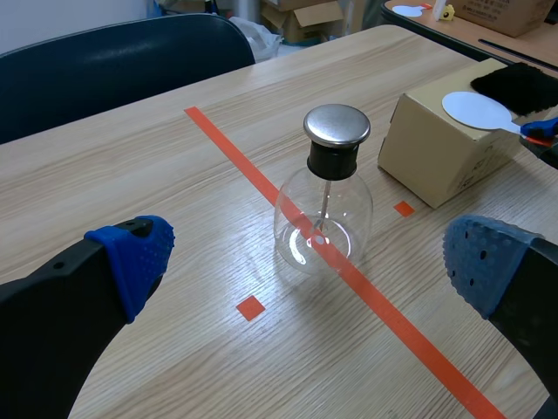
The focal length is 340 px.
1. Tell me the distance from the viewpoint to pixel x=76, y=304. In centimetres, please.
7.5 cm
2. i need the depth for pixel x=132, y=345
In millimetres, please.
294 mm
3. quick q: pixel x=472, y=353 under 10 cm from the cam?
no
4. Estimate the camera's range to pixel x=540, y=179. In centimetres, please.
45.2 cm
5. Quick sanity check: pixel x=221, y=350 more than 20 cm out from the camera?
yes
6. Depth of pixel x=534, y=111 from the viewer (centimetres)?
36.6 cm
